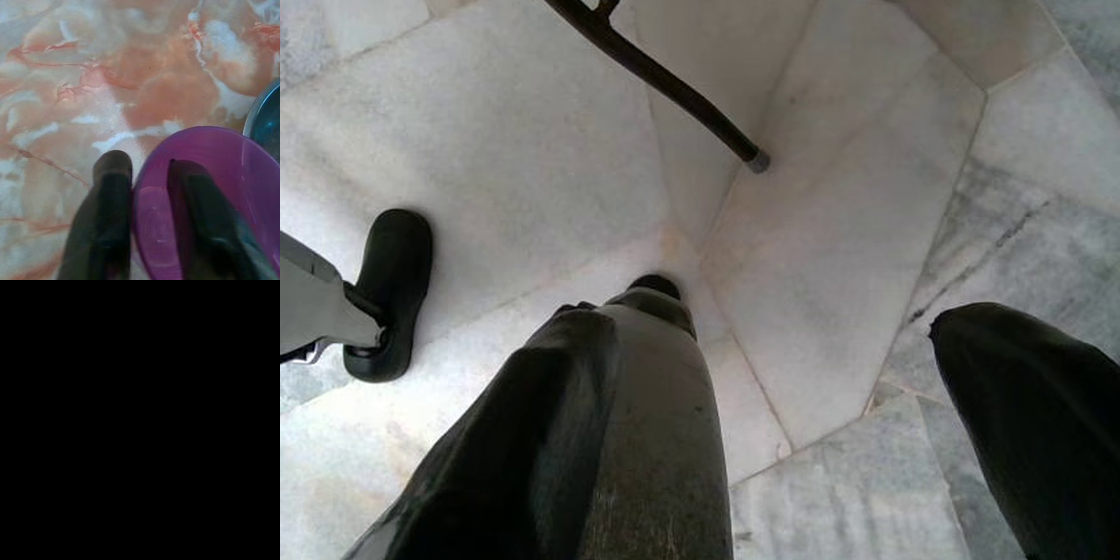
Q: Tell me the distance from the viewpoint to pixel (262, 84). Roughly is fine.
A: About 22 centimeters.
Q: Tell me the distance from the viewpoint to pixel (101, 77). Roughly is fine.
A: About 21 centimeters.
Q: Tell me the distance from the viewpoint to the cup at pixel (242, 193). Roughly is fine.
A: About 12 centimeters.
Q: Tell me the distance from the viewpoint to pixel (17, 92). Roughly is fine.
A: About 20 centimeters.
